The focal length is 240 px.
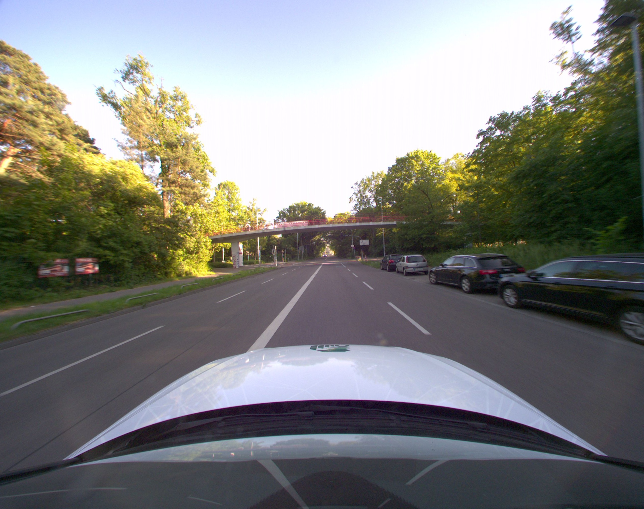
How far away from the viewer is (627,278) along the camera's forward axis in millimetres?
4252

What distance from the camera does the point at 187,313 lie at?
7.43 meters

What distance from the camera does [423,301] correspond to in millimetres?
7723

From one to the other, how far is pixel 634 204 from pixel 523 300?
6.31 metres

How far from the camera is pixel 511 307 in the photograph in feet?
22.1

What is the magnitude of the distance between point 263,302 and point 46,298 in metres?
10.4

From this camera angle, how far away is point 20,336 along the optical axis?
18.8ft

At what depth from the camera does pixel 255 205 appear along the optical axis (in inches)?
2725

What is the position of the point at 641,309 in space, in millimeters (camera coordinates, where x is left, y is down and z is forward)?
(-5200, 911, 3983)

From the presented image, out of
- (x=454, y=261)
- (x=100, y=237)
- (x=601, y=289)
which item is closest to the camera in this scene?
(x=601, y=289)

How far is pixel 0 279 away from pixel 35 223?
3.50m

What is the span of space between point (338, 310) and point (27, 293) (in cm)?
1333

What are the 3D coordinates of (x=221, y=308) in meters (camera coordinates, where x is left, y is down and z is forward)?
(3.34, 1.74, 7.70)

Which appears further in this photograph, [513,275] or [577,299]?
[513,275]

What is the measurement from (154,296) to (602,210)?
18.9 meters

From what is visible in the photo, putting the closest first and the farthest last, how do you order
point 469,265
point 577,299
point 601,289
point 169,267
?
point 601,289, point 577,299, point 469,265, point 169,267

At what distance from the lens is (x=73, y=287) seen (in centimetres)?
1331

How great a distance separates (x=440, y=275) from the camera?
11374mm

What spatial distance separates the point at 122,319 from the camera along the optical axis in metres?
7.24

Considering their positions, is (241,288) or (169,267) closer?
(241,288)

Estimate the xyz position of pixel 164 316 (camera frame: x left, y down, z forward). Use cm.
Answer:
(490, 189, 730)

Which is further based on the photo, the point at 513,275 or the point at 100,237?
the point at 100,237

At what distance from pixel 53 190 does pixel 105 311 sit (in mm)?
9967
